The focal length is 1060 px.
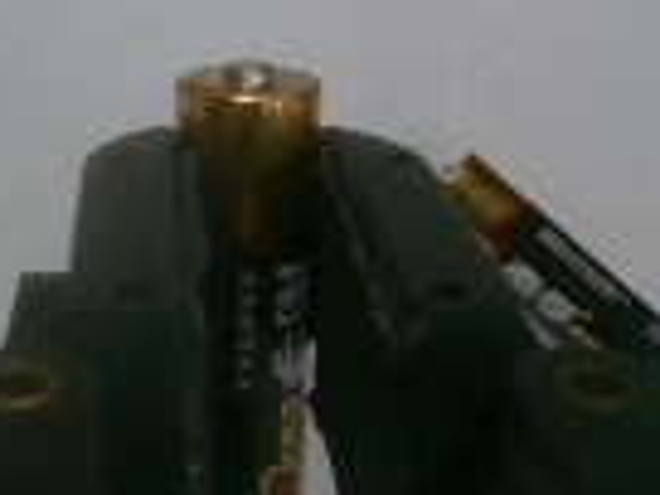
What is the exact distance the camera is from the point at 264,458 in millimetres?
97

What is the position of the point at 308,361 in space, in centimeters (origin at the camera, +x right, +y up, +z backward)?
(-0.2, -1.0, -9.7)

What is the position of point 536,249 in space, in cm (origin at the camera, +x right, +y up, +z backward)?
(3.4, 0.0, -19.1)

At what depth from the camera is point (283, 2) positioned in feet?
0.665

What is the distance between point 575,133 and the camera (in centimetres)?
21.9

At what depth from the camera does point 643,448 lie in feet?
0.230

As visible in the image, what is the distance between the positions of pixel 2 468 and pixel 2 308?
0.344 feet

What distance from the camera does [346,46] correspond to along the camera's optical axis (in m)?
0.205

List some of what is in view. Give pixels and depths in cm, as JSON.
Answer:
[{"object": "black-and-gold battery", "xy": [245, 303], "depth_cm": 9.5}]

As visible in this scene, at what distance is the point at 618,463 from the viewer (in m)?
0.069

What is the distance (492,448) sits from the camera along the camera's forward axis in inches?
3.10

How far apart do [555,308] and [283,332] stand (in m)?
0.104

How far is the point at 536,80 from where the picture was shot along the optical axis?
21.9cm
